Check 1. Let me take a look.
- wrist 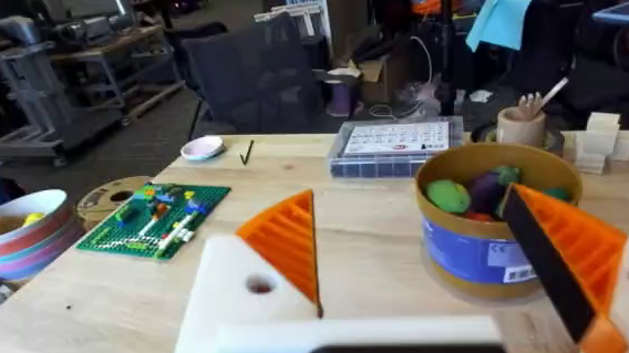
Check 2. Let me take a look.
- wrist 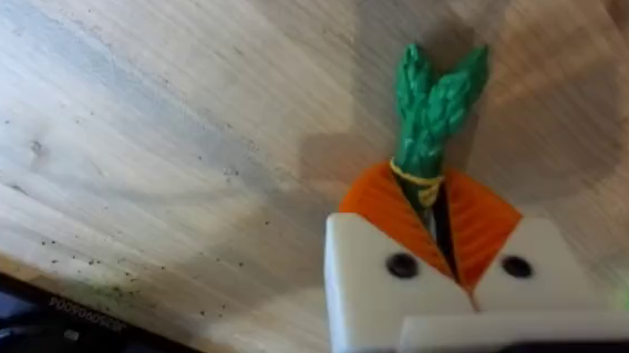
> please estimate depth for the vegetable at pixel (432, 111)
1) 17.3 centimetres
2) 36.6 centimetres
1
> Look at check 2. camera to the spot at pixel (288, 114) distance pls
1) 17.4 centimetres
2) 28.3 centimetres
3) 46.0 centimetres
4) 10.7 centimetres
1
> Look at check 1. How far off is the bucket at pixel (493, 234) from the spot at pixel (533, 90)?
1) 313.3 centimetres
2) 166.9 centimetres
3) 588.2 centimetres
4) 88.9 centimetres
2
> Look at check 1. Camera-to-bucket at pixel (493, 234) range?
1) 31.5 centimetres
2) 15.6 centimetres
1
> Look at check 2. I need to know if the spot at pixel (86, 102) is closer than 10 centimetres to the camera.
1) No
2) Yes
1
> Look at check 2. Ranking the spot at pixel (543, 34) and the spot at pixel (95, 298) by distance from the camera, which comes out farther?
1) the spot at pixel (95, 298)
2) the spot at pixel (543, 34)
1
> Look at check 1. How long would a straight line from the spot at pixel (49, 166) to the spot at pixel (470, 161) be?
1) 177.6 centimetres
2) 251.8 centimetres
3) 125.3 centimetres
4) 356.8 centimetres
4
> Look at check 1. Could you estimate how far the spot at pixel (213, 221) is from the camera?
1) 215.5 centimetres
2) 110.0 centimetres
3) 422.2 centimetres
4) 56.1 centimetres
4
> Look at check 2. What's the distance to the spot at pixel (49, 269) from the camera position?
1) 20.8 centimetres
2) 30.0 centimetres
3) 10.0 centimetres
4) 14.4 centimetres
1
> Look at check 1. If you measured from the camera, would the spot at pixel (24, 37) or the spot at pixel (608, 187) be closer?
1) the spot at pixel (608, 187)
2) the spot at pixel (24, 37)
1
